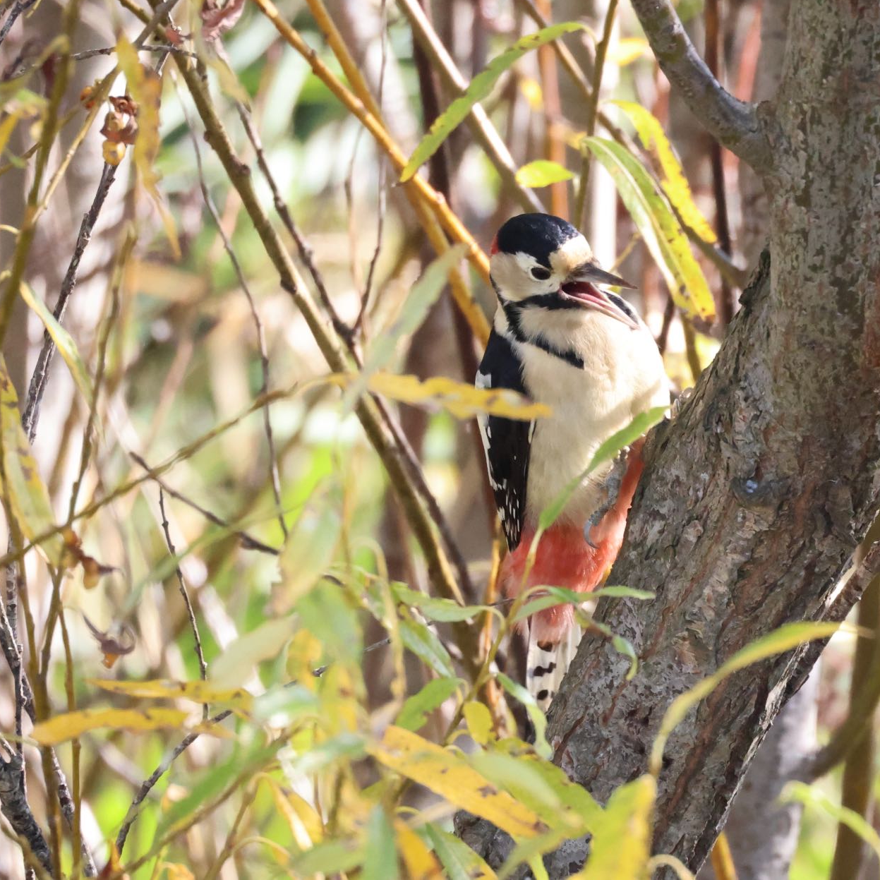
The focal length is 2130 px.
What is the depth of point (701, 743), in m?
0.651
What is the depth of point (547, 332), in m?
0.903
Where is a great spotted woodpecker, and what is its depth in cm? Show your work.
Location: (562, 444)
Edge pixels: (548, 704), (562, 219)
Size in pixels = sqrt((562 - 548)^2 + (704 - 219)^2) = 485 px
Real size ≈ 20.5 cm
Depth = focal length * real size / size in pixels = 2130 * 20.5 / 485 = 90.0 cm
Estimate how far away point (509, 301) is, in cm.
92.3
